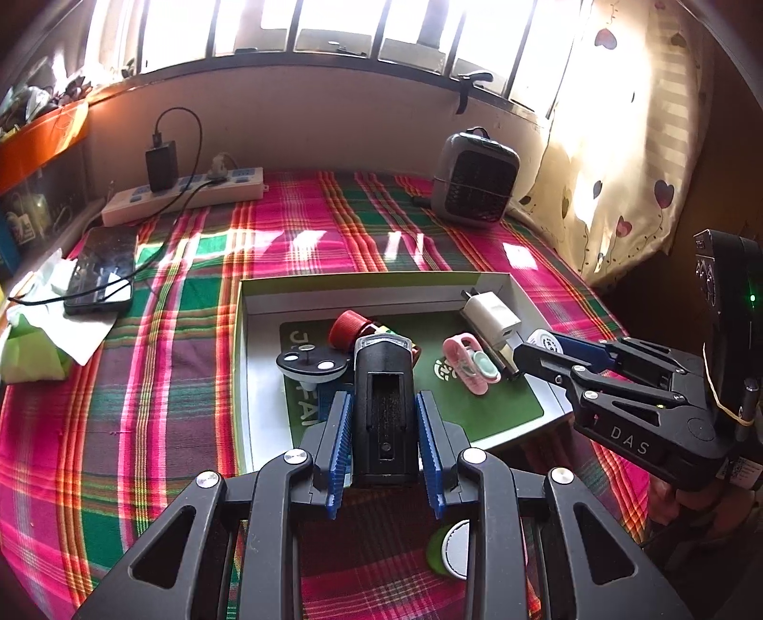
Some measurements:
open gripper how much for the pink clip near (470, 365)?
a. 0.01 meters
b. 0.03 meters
b
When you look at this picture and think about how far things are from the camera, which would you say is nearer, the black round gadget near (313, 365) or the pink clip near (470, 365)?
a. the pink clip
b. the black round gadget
b
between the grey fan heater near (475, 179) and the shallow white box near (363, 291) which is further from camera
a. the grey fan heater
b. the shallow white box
a
